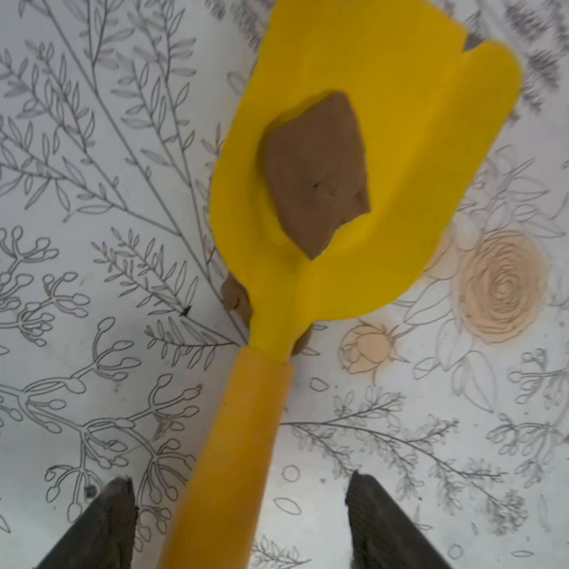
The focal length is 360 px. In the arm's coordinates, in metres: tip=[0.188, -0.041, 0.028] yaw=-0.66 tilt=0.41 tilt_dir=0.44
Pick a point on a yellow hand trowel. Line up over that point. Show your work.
Yellow hand trowel: at (358, 38)
Where the gripper would land: (236, 491)
Error right in the image ≈ 0.035 m
Error up in the image ≈ 0.112 m
Image right, in the arm's axes = (cos(yaw), sin(yaw)) = (cos(-0.66), sin(-0.66)) = (0.790, -0.613)
Image up, in the arm's axes = (-sin(yaw), cos(yaw)) = (0.613, 0.790)
Move = error right × image right + error up × image up = 0.035 × (0.790, -0.613) + 0.112 × (0.613, 0.790) = (0.096, 0.067) m
New position = tip + move = (0.188, -0.041) + (0.096, 0.067) = (0.284, 0.026) m
Distance to move = √(0.096² + 0.067²) = 0.117 m
Lined up already (within 0.02 m)? 0.117 ≥ 0.02, so no
